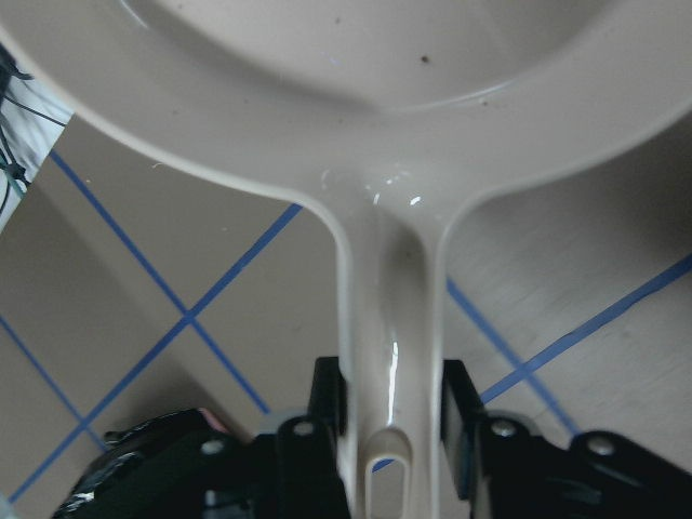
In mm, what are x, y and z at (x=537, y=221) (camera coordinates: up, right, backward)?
(29, 143, -383)

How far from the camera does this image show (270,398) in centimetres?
52.5

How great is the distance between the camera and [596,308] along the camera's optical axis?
386mm

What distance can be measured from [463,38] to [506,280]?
10.66 inches

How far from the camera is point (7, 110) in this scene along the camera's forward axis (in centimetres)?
72.7

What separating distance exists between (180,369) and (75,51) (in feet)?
1.592

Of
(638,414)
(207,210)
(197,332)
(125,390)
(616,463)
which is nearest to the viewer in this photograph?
(616,463)

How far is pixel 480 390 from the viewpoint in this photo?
441mm

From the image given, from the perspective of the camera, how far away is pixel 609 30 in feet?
0.517

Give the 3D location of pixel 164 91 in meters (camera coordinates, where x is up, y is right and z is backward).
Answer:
(0.049, -0.055, -0.147)

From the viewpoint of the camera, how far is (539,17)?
0.164 metres

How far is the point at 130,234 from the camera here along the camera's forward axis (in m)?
0.543

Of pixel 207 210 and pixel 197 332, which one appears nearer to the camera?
pixel 207 210

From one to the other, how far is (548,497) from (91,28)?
0.155 metres

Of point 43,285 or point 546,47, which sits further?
point 43,285

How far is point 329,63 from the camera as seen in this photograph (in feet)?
0.542

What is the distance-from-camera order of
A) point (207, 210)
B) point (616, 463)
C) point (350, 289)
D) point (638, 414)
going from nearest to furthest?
point (616, 463), point (350, 289), point (638, 414), point (207, 210)

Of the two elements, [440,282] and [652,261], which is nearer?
[440,282]

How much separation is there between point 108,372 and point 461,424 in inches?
23.07

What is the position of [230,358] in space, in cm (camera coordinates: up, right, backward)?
(-10.7, -12.8, -53.4)

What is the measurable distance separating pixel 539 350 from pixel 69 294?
0.522 meters

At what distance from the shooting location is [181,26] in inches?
6.17

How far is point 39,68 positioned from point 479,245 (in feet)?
1.111
